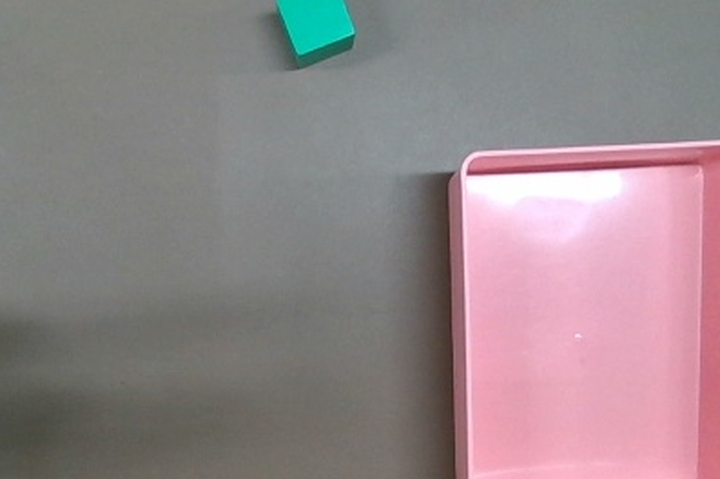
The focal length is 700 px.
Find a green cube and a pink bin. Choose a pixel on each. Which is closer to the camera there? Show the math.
Green cube: at (316, 17), depth: about 54.2 cm
Pink bin: at (617, 283), depth: about 61.5 cm
Comparison: 54.2 < 61.5
Answer: green cube
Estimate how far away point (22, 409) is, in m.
0.637
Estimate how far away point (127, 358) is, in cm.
63.0
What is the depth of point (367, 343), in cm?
62.7
